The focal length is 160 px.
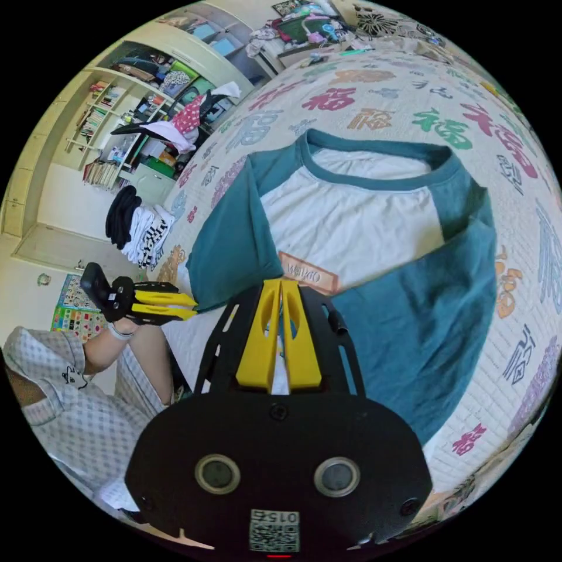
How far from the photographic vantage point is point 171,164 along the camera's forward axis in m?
1.447

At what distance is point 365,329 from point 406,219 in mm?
113

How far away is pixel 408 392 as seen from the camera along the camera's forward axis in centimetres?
10.0

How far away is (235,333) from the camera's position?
77 millimetres

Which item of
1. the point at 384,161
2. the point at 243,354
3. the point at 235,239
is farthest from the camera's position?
the point at 235,239

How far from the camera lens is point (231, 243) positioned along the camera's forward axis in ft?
0.784

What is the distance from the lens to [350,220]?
0.507 feet

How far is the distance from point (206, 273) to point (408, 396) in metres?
0.309

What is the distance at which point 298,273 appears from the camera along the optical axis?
0.178m

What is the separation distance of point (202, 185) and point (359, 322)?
18.08 inches

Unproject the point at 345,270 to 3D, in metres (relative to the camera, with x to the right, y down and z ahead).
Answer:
(0.064, -0.014, 0.152)

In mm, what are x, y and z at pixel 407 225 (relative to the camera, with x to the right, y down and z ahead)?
(123, -56, 123)

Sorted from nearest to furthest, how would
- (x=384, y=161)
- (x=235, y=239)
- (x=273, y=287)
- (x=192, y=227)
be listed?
(x=273, y=287) < (x=384, y=161) < (x=235, y=239) < (x=192, y=227)

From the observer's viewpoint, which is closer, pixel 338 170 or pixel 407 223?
pixel 407 223

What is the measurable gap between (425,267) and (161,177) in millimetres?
2231

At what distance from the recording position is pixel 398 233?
128 mm

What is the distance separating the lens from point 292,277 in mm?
181

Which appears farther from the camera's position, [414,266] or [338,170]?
[338,170]

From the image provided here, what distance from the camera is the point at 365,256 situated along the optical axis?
14.3 centimetres

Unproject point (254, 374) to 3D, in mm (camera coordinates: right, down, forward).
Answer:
(-10, 37, 61)

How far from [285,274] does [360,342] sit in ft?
0.348

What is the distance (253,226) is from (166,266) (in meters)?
0.331

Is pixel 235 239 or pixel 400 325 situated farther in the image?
pixel 235 239
